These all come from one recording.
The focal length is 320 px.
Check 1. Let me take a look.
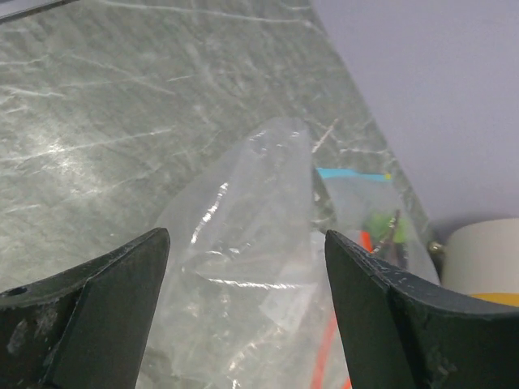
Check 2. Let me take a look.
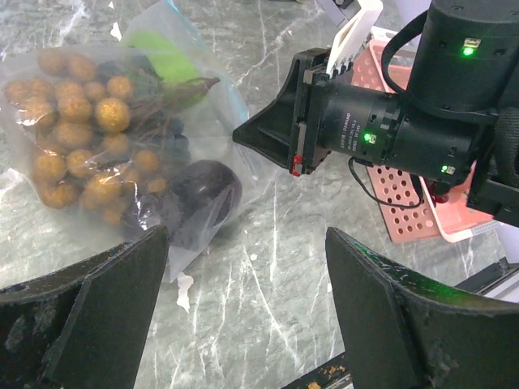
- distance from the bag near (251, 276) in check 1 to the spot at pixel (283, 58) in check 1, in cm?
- 30.7 cm
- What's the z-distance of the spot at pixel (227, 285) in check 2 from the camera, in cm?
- 32.4 cm
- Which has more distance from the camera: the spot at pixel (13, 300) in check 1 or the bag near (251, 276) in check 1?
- the bag near (251, 276) in check 1
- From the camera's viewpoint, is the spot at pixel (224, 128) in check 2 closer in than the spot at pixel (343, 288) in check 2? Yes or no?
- no
